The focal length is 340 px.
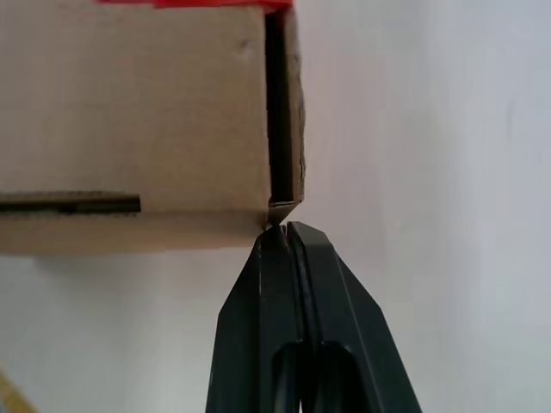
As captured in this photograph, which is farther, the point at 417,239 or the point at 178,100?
the point at 417,239

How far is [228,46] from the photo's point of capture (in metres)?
0.073

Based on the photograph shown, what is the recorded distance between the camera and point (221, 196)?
0.072 m

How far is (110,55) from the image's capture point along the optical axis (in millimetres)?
74

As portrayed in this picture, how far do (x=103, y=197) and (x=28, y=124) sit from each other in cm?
2.3

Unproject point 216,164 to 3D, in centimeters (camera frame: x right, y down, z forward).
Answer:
(-1.1, -0.8, 7.2)

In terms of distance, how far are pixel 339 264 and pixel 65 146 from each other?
0.207ft

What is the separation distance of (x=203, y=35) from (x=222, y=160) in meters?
0.028

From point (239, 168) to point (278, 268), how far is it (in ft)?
0.074

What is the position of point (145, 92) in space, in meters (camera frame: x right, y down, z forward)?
(-0.027, -0.024, 0.073)

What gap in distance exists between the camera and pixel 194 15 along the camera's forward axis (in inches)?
2.90

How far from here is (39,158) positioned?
71 mm

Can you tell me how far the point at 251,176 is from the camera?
0.073 m

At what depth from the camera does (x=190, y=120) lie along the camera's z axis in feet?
0.238

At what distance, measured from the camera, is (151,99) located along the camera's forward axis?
7.3 centimetres

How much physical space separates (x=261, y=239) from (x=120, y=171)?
0.108ft

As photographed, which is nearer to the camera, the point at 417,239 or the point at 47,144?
the point at 47,144

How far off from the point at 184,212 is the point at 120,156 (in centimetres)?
1.8

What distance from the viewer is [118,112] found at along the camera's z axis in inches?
2.87

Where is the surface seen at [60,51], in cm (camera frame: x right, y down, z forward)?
(-4.6, -3.3, 7.3)

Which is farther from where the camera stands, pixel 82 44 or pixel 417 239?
pixel 417 239
